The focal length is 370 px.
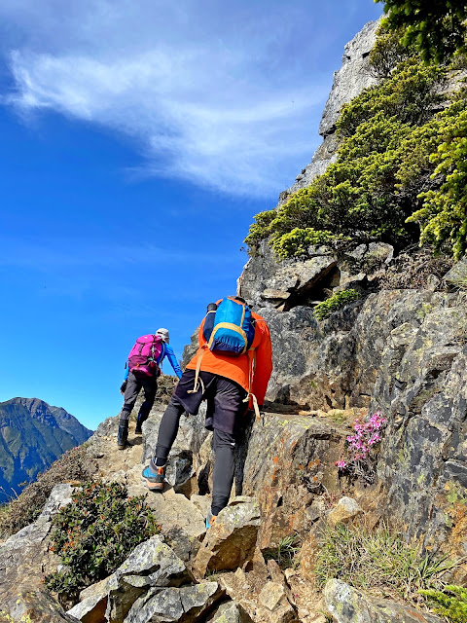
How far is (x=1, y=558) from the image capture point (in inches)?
211

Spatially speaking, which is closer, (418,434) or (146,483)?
(418,434)

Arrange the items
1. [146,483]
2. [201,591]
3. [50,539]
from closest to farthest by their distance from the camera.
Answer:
[201,591]
[50,539]
[146,483]

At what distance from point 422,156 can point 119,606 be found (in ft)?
38.5

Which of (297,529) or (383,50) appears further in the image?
(383,50)

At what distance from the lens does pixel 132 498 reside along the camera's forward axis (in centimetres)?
574

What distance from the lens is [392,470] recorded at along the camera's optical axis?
16.2 ft

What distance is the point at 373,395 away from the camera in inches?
258

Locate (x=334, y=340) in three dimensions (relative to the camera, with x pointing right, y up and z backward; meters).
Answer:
(2.73, -0.78, -10.16)

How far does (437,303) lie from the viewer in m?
7.07

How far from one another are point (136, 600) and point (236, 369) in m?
3.19

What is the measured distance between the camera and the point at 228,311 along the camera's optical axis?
614 centimetres

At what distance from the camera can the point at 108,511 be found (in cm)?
540

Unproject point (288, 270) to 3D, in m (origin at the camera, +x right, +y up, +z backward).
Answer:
(3.02, 2.27, -20.62)

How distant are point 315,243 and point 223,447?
367 inches

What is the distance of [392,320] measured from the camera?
26.1ft

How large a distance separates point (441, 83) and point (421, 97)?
9.17ft

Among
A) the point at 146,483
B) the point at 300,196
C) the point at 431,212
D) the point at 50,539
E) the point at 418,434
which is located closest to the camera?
the point at 418,434

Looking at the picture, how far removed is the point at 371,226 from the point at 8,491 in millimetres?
14521

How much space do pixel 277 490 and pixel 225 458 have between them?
88 centimetres

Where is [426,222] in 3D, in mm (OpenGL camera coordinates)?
(5300, 2443, -10289)

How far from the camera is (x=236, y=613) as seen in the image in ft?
10.9

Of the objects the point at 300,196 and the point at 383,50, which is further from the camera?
the point at 383,50
